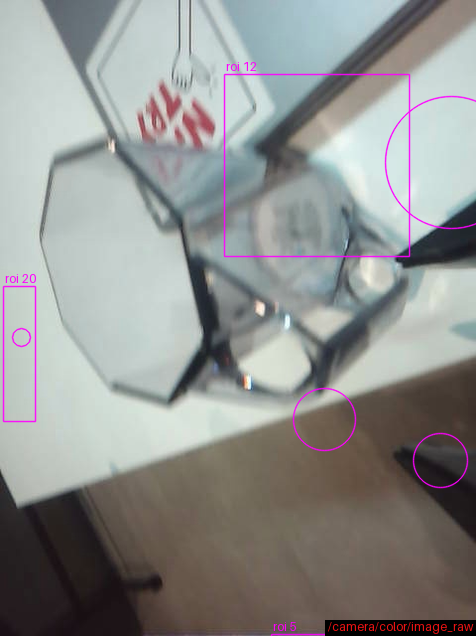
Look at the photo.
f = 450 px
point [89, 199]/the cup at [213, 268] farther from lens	Point [89, 199]
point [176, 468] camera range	179 cm
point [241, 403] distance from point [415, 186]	16 cm
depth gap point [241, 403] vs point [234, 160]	12 cm
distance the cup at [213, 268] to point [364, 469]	122 cm
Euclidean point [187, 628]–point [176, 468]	96 cm
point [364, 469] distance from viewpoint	120 cm
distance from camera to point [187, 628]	216 cm
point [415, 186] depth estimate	17 cm
